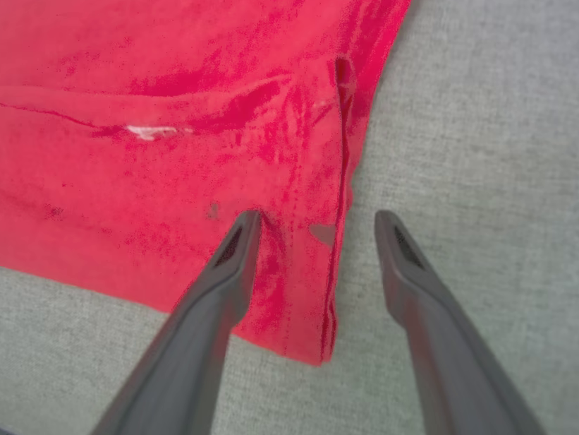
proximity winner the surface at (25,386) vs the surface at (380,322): The surface at (380,322).
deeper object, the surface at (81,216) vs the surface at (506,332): The surface at (81,216).
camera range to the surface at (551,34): 11.5 centimeters.
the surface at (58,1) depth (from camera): 15.2 centimeters.
